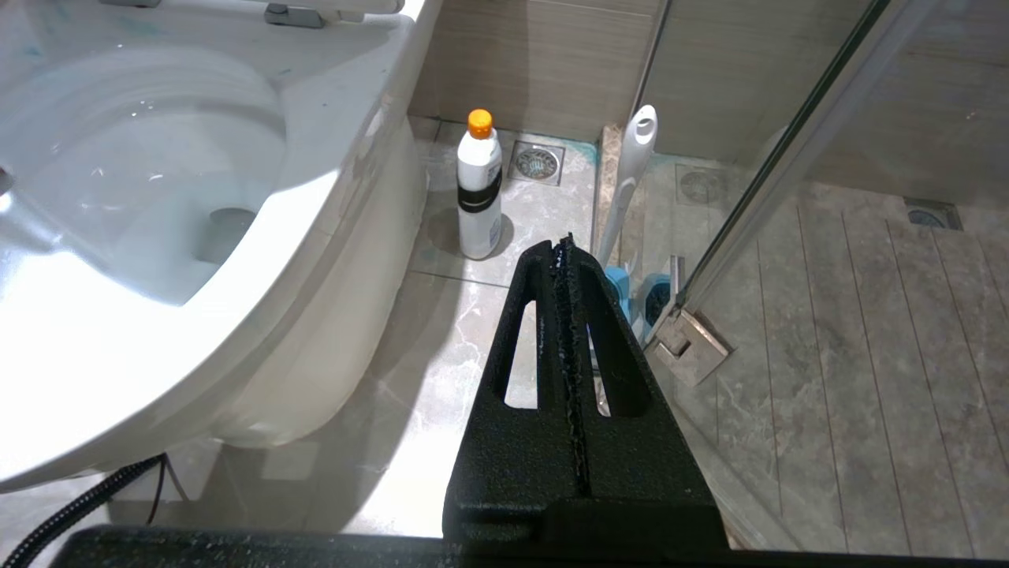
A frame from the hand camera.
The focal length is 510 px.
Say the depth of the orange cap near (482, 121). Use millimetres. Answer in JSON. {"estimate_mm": 631}
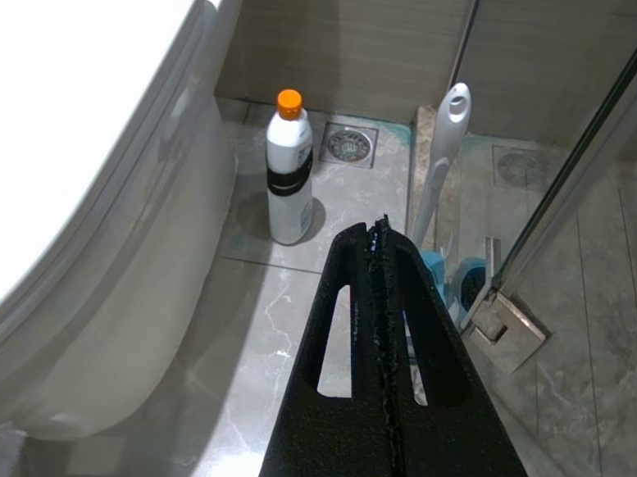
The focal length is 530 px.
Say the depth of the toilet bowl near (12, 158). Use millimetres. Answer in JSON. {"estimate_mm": 358}
